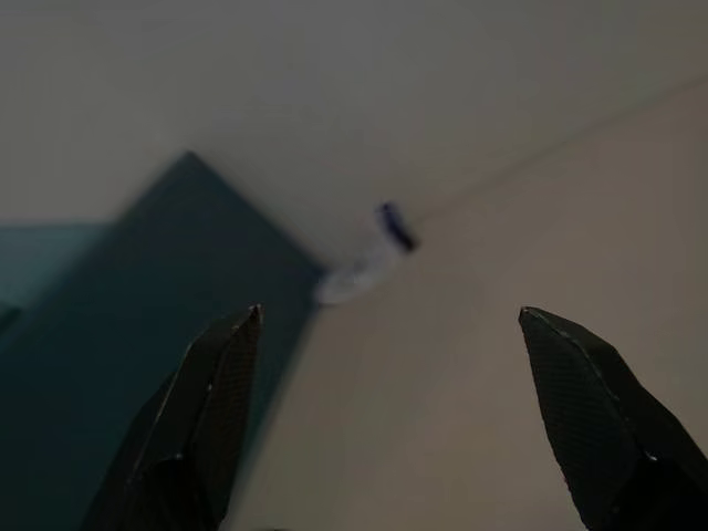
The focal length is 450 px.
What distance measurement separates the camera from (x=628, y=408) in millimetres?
72

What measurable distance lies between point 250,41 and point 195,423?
932 mm

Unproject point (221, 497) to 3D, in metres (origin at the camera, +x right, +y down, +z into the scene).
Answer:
(-0.023, 0.041, 0.077)

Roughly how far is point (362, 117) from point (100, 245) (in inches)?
22.43

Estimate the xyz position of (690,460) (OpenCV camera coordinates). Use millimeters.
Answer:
(49, 29, 65)

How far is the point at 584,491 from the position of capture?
0.08 meters

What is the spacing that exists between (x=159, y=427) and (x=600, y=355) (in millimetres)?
78

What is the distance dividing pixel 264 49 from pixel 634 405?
0.93 m

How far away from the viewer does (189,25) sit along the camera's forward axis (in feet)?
2.84

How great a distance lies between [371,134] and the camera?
92.9 cm

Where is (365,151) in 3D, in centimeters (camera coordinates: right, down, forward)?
(2.3, -23.4, 95.7)

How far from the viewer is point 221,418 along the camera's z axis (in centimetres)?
7.9

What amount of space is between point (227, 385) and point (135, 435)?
1.8cm

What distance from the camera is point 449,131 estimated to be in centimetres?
89.0

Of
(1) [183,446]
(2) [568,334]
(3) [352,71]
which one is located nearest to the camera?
(1) [183,446]

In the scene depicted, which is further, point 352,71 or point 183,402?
point 352,71

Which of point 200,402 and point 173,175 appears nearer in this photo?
point 200,402

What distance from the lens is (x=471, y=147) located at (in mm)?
903

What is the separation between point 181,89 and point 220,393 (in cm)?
101.7

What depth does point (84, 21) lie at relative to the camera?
0.90 metres

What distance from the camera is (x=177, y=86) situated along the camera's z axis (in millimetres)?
956

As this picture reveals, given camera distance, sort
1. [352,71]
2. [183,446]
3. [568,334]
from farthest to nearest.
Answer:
[352,71], [568,334], [183,446]
